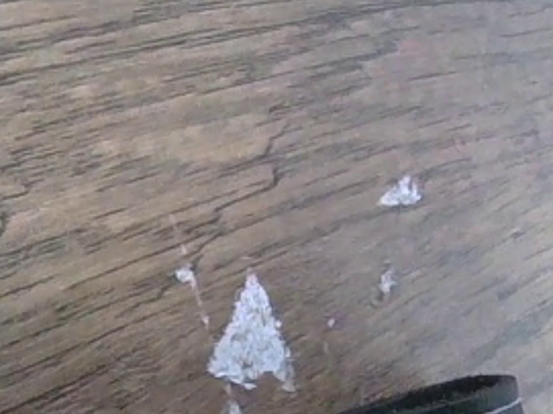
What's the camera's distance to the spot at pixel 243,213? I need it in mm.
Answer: Maybe 124 mm.
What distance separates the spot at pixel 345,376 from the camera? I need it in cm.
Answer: I'd estimate 13.2 cm.
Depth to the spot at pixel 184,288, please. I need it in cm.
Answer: It's about 11.6 cm away.
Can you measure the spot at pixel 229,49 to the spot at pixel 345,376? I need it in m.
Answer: I'd say 0.056 m.
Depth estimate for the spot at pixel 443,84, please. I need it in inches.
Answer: Estimated at 6.2 in.
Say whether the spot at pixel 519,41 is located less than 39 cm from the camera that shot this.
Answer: yes
